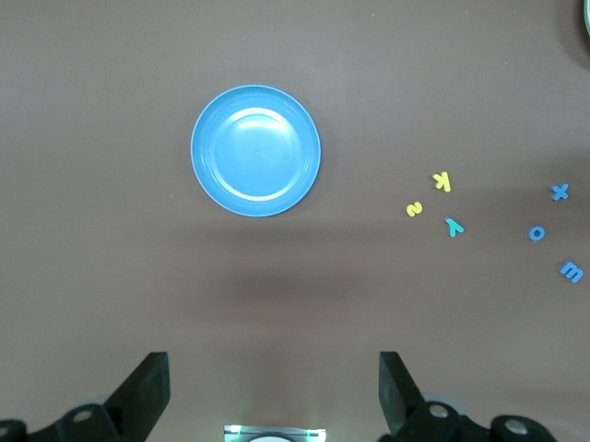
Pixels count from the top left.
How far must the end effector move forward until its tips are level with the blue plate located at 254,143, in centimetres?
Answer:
About 41.0 cm
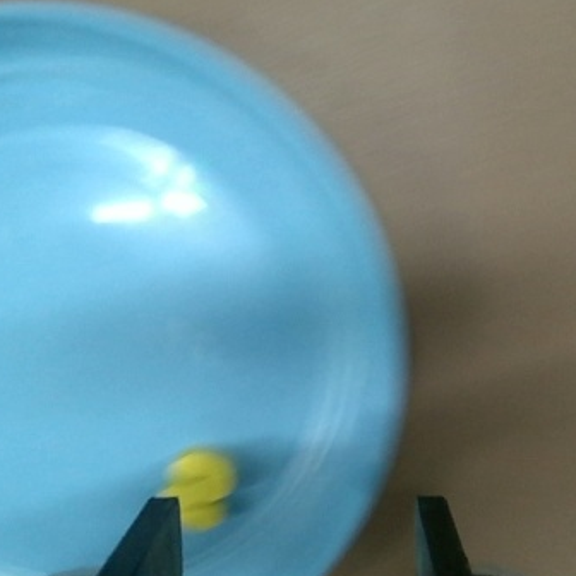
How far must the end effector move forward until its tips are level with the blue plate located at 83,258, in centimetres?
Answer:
About 4.4 cm
